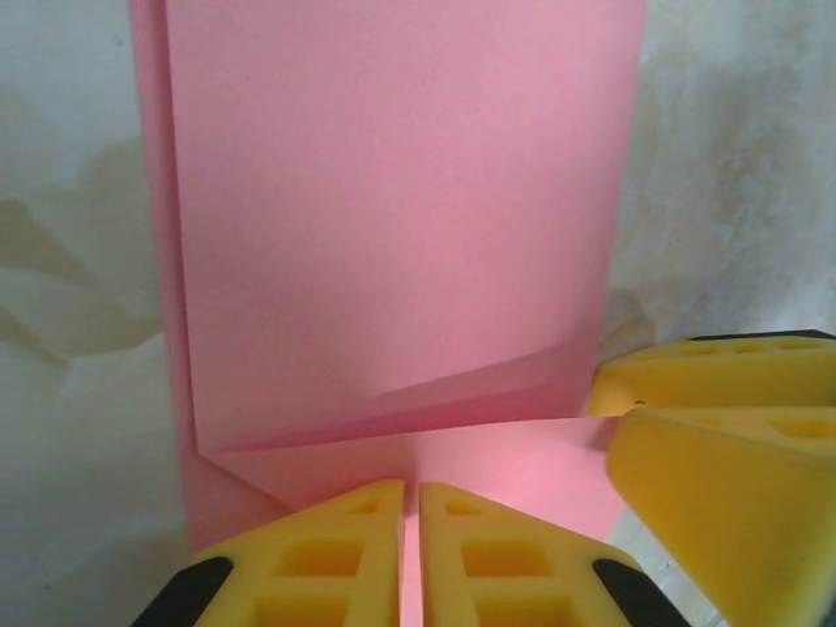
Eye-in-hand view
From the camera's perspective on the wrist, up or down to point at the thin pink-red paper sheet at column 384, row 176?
Up.
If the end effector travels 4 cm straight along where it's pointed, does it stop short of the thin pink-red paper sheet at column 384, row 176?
No.
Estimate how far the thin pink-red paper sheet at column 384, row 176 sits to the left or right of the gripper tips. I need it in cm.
Left by 0.5 cm.
